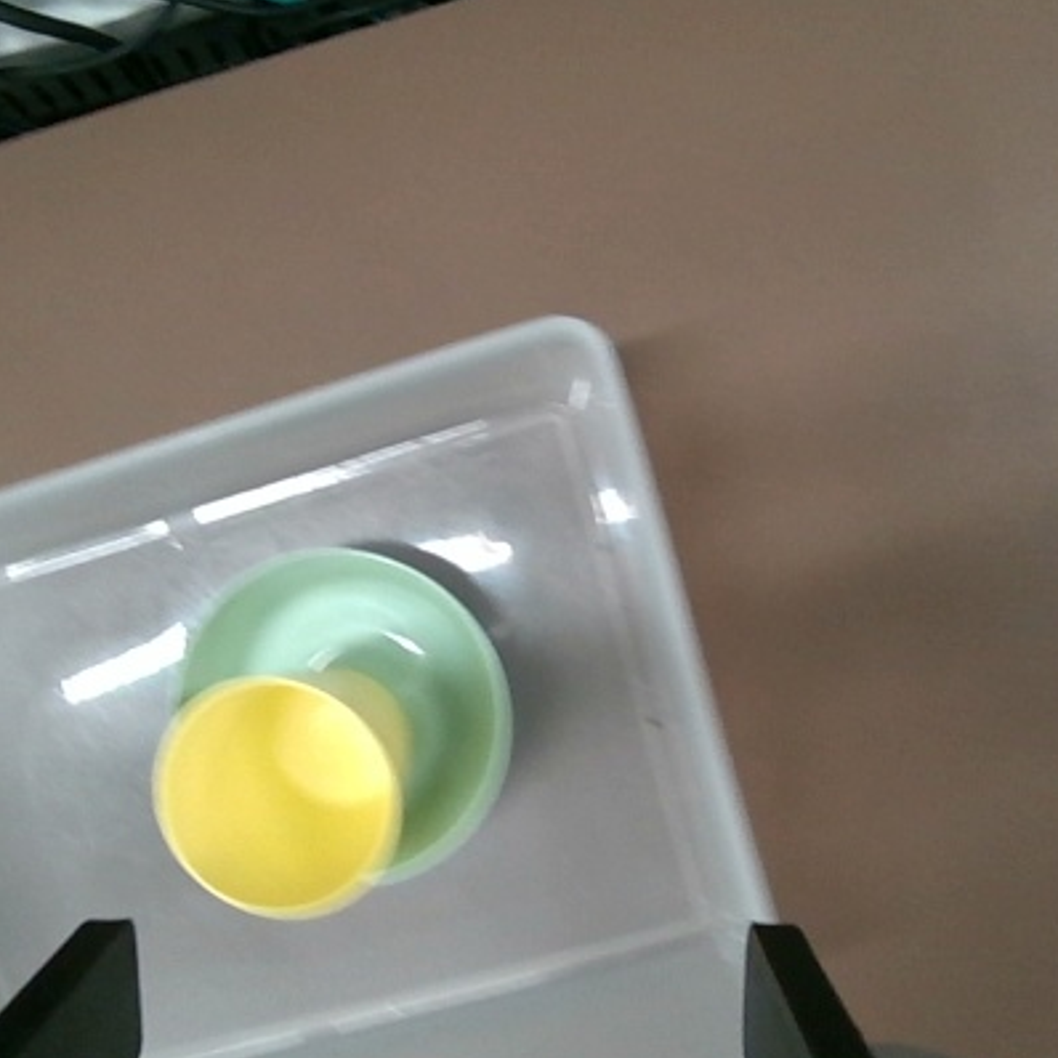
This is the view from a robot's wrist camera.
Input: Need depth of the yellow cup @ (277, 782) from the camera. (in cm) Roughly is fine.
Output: About 39 centimetres from the camera.
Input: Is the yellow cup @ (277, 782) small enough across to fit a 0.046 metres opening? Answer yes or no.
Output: no
